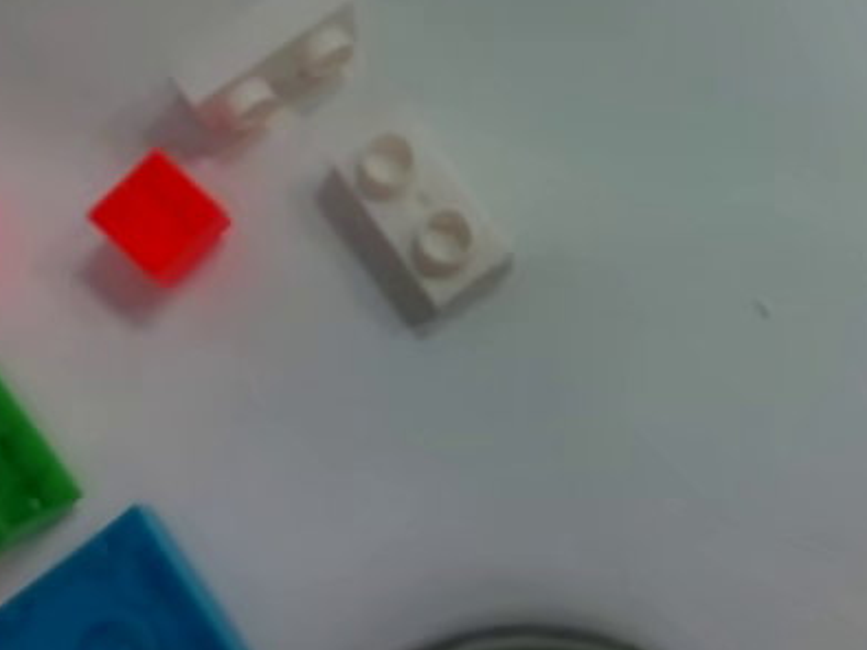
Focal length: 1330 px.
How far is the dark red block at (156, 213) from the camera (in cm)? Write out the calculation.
True size: about 1.7 cm
Opposite edges: (124, 181), (200, 257)
Size in pixels = sqrt((200 - 124)^2 + (257 - 181)^2) = 107 px
Depth = focal length * true size / size in pixels = 1330 * 1.7 / 107 = 21.1 cm
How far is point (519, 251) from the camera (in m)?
0.225
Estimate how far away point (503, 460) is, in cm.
21.6
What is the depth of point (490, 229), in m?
0.219
